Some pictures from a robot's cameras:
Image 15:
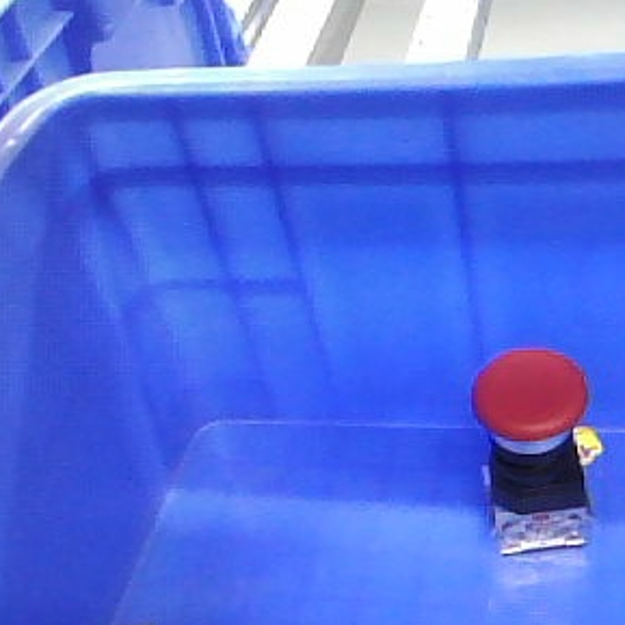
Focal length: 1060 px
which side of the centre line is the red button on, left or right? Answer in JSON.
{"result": "right"}
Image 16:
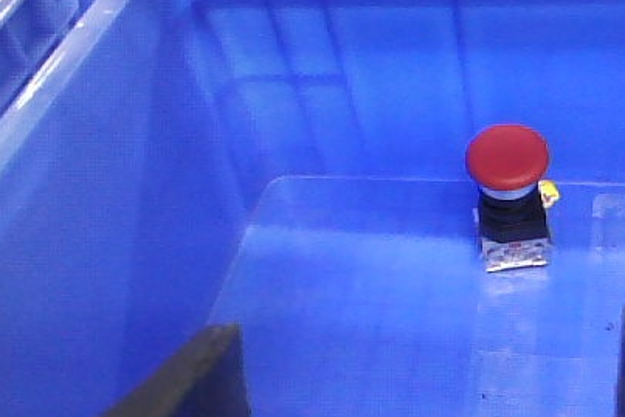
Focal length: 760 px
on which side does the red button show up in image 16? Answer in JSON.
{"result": "right"}
